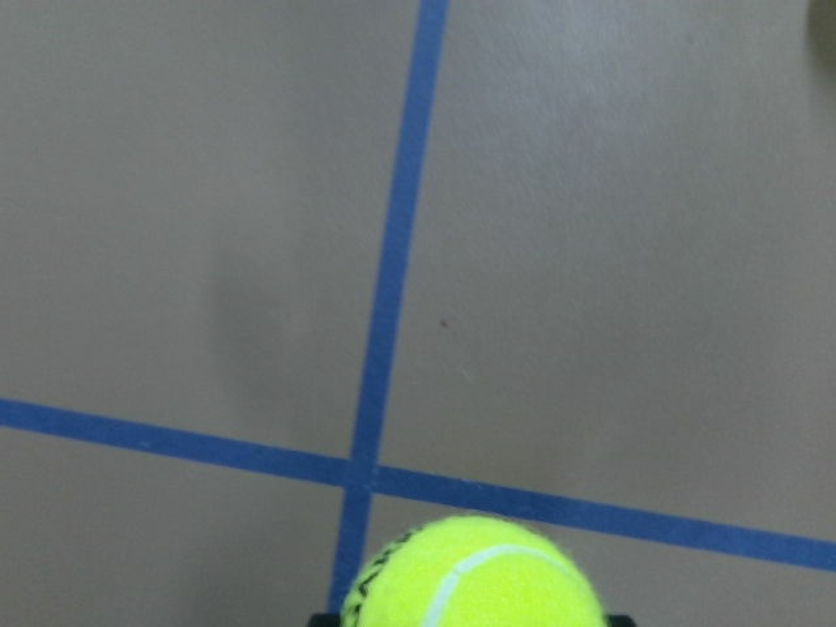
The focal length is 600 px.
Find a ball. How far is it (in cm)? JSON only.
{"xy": [463, 571], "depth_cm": 13.4}
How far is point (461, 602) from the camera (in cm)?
12.7
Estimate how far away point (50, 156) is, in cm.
21.9
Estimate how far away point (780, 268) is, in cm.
20.7
